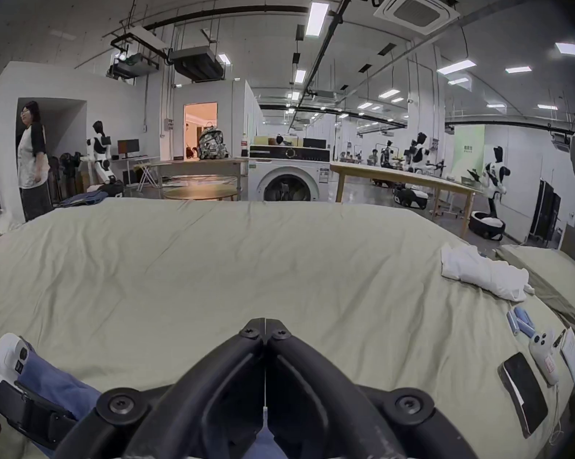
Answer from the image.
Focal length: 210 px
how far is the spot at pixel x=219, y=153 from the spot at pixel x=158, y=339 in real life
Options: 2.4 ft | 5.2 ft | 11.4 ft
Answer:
5.2 ft
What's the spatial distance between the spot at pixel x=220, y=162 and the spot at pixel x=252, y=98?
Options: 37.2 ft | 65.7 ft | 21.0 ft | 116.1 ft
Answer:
21.0 ft
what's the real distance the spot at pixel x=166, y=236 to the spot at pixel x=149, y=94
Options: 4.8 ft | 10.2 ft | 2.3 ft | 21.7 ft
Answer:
21.7 ft
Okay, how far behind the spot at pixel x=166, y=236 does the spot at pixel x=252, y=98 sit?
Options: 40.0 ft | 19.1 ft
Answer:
19.1 ft
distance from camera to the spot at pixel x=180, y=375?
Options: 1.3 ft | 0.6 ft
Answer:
0.6 ft
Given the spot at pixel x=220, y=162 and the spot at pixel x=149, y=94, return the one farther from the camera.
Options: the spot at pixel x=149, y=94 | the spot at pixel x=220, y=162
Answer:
the spot at pixel x=149, y=94
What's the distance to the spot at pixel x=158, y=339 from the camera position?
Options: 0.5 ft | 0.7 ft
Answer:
0.7 ft
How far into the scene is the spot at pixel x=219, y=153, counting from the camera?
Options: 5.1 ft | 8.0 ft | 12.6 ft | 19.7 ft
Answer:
5.1 ft
